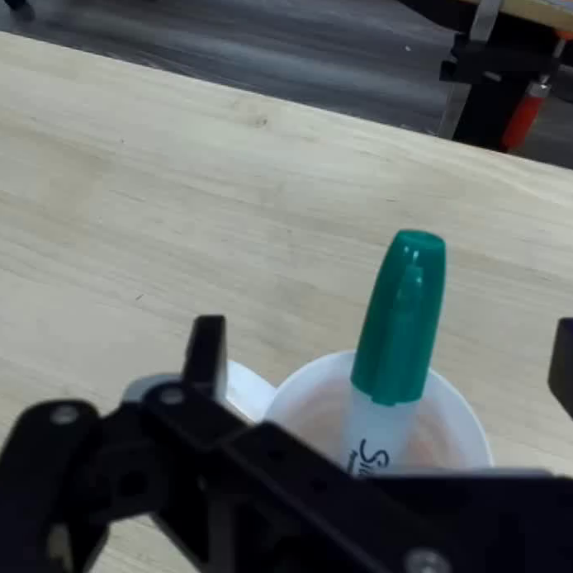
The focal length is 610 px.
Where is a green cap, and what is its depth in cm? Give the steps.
Pixel: (396, 340)
Endpoints: (381, 403), (424, 232)
Size in pixels = √((424 − 381)² + (403 − 232)²) = 176 px
Real size ≈ 5.1 cm
Distance from the camera = focal length × real size ÷ size in pixels = 610 × 5.1 ÷ 176 = 17.7 cm
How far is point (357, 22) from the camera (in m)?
1.565
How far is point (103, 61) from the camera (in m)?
0.376
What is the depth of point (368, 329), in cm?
17.4
